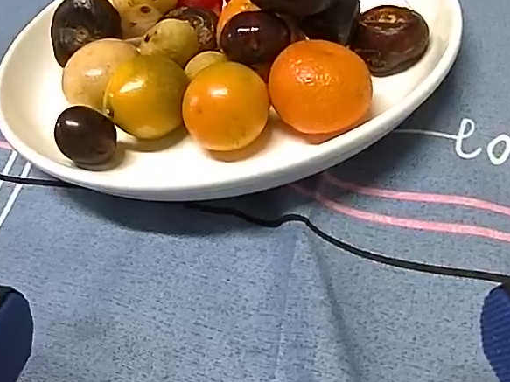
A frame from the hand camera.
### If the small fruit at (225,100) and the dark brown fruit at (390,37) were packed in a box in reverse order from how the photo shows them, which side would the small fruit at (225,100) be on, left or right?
Right

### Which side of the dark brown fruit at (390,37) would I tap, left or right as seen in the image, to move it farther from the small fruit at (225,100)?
Left

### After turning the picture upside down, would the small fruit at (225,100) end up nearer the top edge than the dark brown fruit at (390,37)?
Yes

